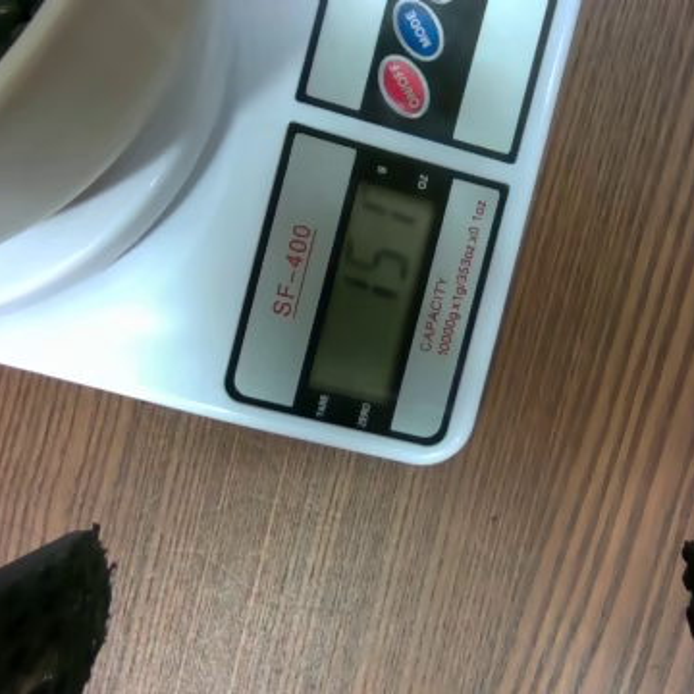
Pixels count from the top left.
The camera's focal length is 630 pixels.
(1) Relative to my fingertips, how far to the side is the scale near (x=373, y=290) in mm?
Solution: left: 9
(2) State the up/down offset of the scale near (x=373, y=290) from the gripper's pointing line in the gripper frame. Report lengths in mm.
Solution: up: 18
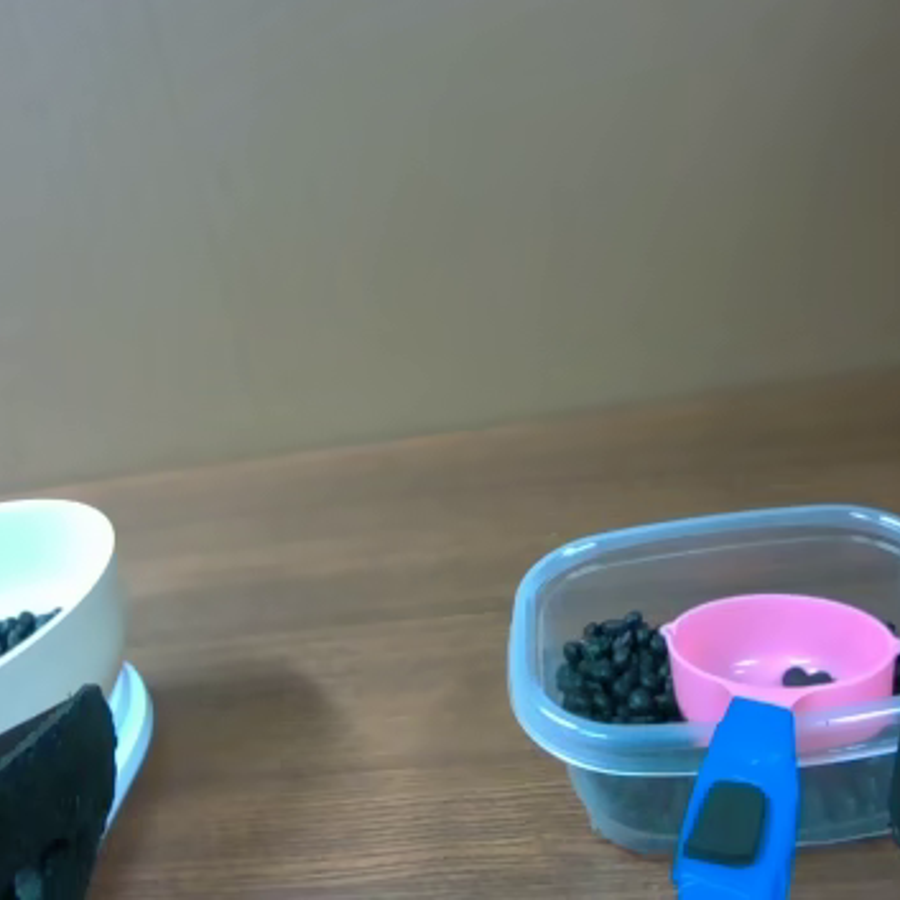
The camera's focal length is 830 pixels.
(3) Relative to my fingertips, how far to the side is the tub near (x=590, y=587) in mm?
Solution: right: 28
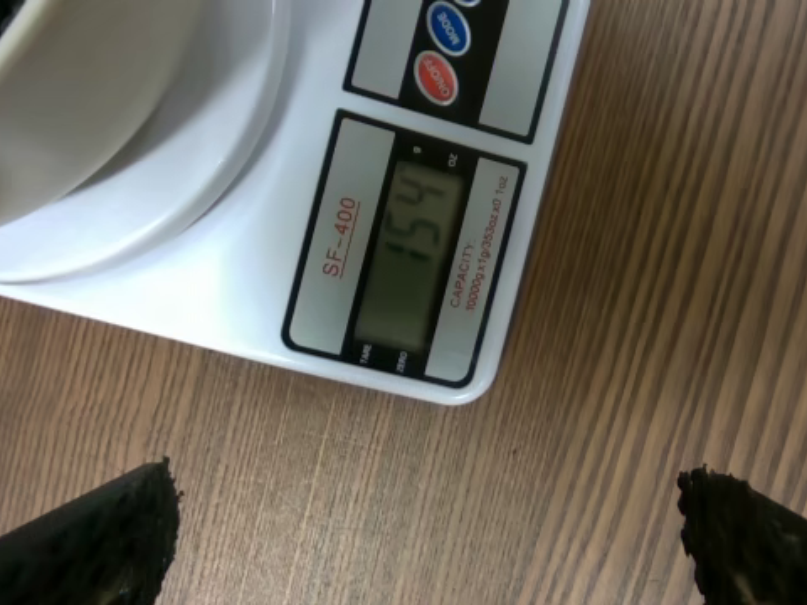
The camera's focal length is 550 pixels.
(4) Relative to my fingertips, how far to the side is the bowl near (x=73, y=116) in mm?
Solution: left: 58
